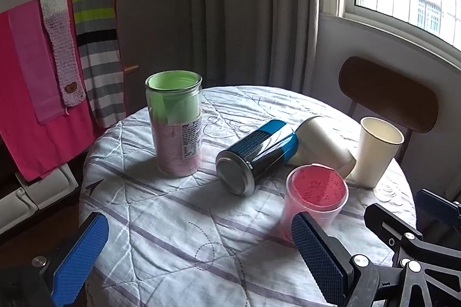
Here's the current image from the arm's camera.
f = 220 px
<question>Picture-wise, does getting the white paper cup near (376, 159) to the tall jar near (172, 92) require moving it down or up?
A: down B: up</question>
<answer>B</answer>
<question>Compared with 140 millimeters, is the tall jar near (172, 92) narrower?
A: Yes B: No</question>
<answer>A</answer>
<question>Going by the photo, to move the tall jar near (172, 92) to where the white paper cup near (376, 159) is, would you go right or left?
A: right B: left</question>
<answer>A</answer>
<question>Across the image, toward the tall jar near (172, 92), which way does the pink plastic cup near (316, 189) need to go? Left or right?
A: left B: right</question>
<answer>A</answer>
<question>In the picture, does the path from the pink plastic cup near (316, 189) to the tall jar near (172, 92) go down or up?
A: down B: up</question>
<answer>B</answer>
